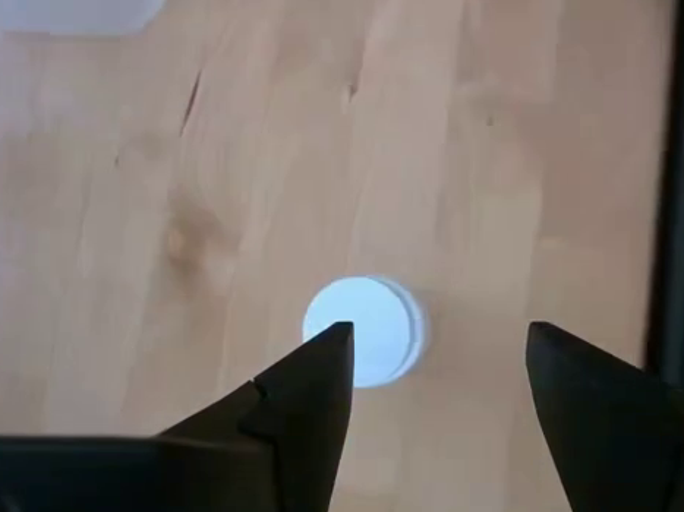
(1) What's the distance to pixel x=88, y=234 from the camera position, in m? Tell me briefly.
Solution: Pixel x=88, y=234 appears at a camera distance of 0.301 meters.
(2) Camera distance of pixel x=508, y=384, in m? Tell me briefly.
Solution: Pixel x=508, y=384 appears at a camera distance of 0.258 meters.
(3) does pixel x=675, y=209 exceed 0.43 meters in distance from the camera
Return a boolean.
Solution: False
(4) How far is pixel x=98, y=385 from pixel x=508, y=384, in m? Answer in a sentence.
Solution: Measured point to point, pixel x=98, y=385 and pixel x=508, y=384 are 0.231 meters apart.
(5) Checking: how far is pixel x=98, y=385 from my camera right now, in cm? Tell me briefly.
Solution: Pixel x=98, y=385 lies at roughly 27.8 centimeters from the camera.
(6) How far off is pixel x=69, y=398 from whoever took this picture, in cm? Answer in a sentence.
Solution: In this image, the depth of pixel x=69, y=398 is roughly 27.7 centimeters.
